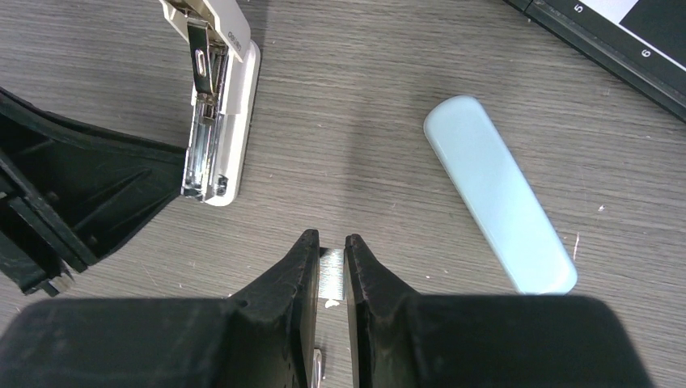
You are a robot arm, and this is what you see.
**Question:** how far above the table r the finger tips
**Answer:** Around 72 mm.

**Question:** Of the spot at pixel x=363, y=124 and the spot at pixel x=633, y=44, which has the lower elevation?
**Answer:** The spot at pixel x=363, y=124.

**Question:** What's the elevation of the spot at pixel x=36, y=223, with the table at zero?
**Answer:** Around 99 mm.

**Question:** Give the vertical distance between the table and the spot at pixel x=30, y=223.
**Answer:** Around 101 mm.

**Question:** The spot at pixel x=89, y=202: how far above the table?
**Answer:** Around 73 mm.

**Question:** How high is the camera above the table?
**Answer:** Around 208 mm.

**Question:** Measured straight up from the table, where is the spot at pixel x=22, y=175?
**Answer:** Around 99 mm.

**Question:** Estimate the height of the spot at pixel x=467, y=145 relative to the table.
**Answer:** Around 40 mm.

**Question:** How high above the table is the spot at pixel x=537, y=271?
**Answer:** Around 50 mm.

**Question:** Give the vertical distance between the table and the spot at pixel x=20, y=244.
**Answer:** Around 104 mm.

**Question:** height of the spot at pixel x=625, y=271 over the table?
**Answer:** Around 0 mm.

